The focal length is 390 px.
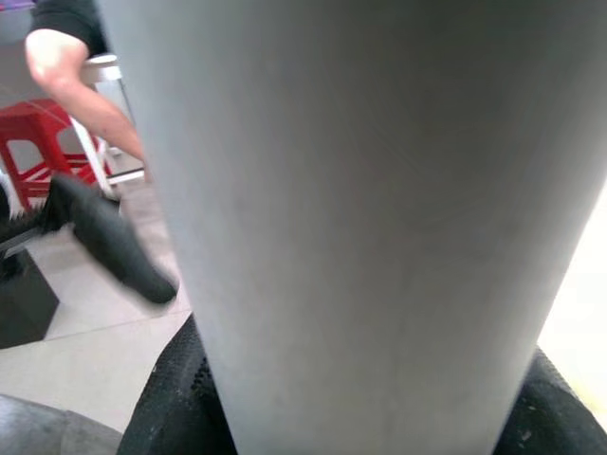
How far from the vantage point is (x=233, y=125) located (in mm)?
41

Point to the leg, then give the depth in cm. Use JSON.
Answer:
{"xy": [352, 217], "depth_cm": 4.3}

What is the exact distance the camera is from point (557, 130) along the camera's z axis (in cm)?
4.0

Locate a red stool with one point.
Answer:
(37, 142)

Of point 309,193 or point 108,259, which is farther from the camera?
point 108,259

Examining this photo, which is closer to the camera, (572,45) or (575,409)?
(572,45)

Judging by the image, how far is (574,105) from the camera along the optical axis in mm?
39

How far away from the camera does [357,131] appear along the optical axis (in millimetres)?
39

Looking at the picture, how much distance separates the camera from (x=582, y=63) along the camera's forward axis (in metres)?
0.04

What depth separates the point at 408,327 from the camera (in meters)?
0.05

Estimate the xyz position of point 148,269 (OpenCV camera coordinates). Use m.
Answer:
(-0.063, 0.019, 0.156)

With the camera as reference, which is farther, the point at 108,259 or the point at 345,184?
the point at 108,259

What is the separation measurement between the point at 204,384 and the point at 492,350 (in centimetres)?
4.5

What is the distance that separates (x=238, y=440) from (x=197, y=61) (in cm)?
5.9

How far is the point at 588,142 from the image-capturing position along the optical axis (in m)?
0.04

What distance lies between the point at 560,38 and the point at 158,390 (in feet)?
0.23

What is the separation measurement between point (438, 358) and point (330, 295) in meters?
0.02

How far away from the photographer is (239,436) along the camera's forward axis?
0.07m

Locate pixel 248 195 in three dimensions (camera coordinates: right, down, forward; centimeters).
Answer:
(-0.6, -0.3, 4.4)
